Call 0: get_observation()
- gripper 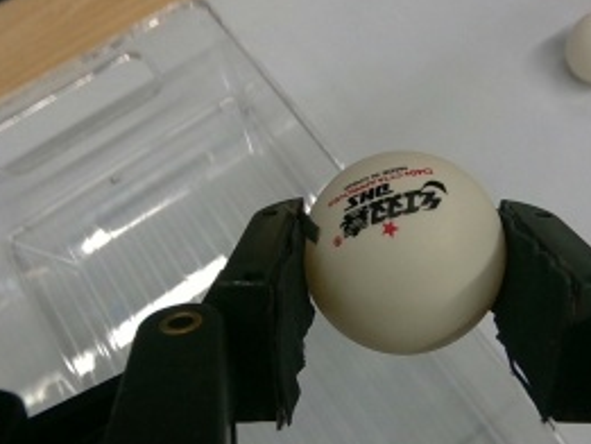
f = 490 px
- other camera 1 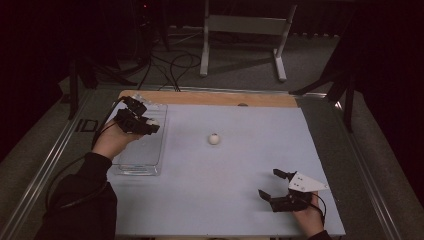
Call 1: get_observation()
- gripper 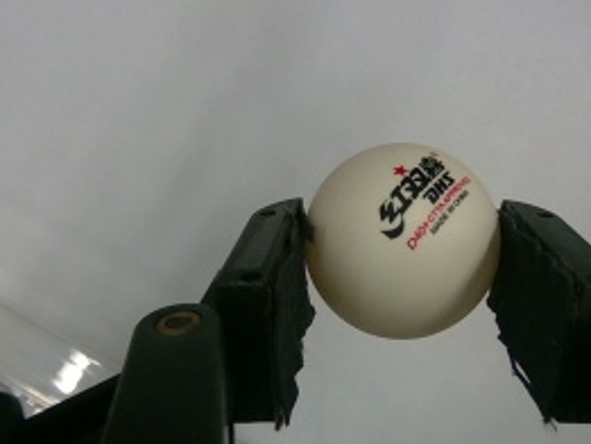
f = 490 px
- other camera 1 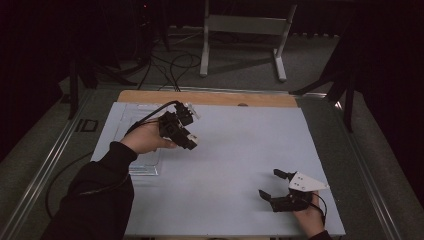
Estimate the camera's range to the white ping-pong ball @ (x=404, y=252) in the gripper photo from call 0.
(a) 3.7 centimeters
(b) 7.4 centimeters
(b)
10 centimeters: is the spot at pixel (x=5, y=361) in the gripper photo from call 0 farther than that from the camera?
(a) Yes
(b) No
(a)
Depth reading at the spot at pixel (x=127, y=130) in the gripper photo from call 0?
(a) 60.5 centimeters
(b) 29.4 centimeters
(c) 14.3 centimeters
(b)
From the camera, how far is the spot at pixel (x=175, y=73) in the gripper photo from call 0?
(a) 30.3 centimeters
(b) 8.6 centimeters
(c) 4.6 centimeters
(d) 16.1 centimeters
(a)
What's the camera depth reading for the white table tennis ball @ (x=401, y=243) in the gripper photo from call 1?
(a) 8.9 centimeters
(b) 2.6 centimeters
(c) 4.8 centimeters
(a)
